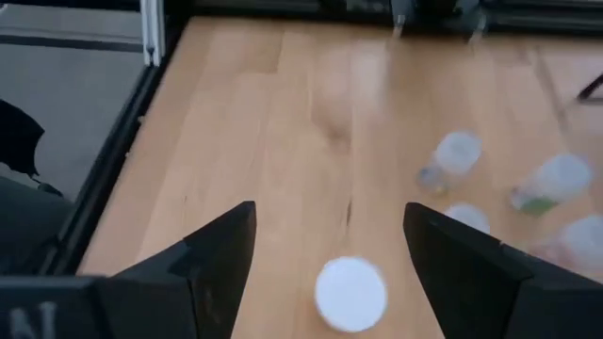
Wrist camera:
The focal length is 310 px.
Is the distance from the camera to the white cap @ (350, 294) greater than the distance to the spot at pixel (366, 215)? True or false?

false

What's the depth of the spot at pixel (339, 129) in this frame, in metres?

Relative to the camera, the spot at pixel (339, 129) sits at a depth of 0.341m.

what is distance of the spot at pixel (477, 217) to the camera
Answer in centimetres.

The spot at pixel (477, 217) lies at roughly 22.1cm from the camera.

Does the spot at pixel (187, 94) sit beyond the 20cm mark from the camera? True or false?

true

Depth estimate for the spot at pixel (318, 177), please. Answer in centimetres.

The spot at pixel (318, 177) is at a depth of 30.8cm.

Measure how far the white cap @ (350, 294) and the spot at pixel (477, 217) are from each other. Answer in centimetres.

As the crow flies, the white cap @ (350, 294) to the spot at pixel (477, 217) is 11.3cm.

